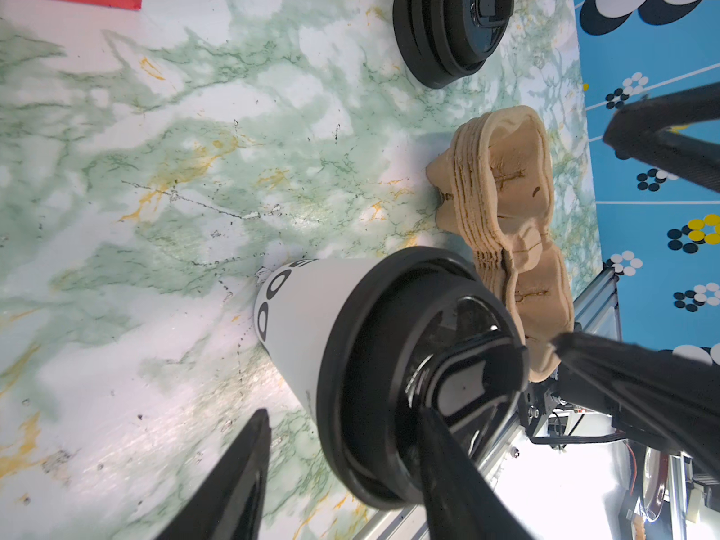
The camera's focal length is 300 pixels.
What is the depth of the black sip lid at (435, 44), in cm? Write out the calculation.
Actual size ≈ 8.4 cm
Endpoints: (398, 44), (497, 44)
Size in the image = 497 − 398 = 99 px
Depth = focal length × actual size ÷ size in the image = 300 × 8.4 ÷ 99 = 25.5 cm
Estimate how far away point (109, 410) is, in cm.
14.7
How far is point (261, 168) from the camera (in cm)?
19.2
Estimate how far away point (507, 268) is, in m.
0.24
